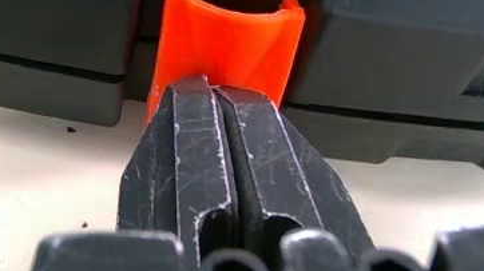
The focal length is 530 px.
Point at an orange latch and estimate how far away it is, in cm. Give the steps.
Location: (241, 50)
Edges: (158, 47), (290, 69)
Apparent size = √((290 - 158)² + (69 - 47)²) = 134 px
Actual size ≈ 2.5 cm
Depth = focal length × actual size / apparent size = 530 × 2.5 / 134 = 9.9 cm
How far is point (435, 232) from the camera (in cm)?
13.6
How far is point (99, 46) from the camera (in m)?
0.11
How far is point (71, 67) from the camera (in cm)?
12.0
